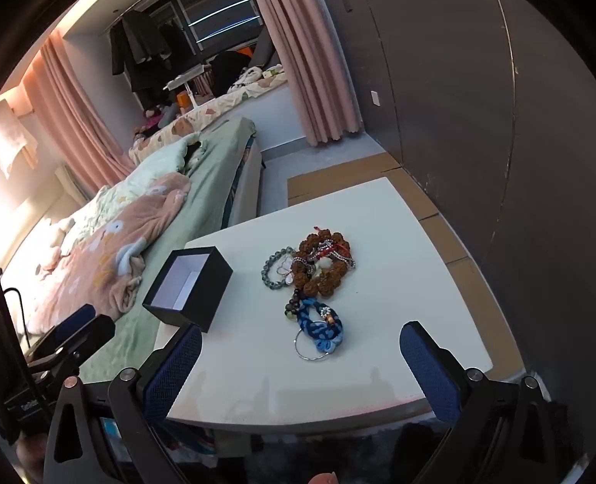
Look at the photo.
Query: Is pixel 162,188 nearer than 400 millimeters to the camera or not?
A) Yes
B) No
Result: B)
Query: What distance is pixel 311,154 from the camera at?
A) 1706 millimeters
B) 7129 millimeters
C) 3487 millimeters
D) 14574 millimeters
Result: A)
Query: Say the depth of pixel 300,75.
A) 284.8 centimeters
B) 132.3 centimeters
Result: B)
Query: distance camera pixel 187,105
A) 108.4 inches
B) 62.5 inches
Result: B)
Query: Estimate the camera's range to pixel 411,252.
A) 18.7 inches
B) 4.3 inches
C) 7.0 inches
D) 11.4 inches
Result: D)
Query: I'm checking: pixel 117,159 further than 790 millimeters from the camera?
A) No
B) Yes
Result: B)
